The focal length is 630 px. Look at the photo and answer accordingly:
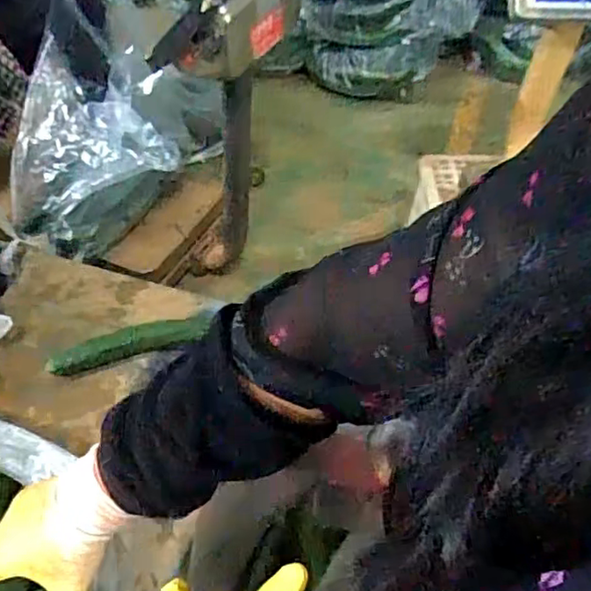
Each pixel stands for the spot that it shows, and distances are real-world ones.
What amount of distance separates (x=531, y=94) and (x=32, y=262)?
0.895 metres

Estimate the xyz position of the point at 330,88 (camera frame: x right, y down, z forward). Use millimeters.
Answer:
(91, -575, 1824)

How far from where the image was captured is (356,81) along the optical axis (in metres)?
1.816

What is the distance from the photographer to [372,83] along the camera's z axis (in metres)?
1.822

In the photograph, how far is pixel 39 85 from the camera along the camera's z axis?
109.9cm

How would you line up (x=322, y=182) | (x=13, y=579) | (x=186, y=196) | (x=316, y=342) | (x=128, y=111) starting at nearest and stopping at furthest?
(x=316, y=342), (x=13, y=579), (x=128, y=111), (x=186, y=196), (x=322, y=182)

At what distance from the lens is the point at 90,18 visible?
1.063 m

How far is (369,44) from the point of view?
1.785 meters

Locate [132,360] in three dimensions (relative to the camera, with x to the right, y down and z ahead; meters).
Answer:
(-0.215, 0.086, 0.800)

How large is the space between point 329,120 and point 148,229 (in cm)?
83.2

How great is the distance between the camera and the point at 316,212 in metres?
1.444

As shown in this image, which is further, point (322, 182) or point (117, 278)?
point (322, 182)

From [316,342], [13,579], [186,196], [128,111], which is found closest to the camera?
[316,342]

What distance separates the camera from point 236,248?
3.953 feet

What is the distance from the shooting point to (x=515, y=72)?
6.635 feet

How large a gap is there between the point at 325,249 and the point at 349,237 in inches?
3.38

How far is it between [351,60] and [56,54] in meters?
0.937

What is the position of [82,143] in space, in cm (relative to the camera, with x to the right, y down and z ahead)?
(-35.9, -25.4, 104.2)

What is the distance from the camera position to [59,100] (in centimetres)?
111.0

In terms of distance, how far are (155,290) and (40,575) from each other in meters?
0.513

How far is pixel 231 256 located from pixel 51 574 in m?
0.815

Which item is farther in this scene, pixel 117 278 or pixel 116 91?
pixel 116 91
